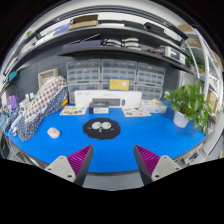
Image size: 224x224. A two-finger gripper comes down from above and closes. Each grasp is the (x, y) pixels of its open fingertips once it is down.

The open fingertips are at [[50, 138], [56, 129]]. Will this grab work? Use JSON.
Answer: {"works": true}

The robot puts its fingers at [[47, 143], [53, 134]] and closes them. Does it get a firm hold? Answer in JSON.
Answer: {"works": false, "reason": "finger_hits_object"}

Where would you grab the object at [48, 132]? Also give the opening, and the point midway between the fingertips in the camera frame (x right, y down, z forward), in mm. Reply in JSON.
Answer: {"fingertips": [[49, 138], [60, 131]], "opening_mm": 84, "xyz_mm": [-318, 127, 397]}

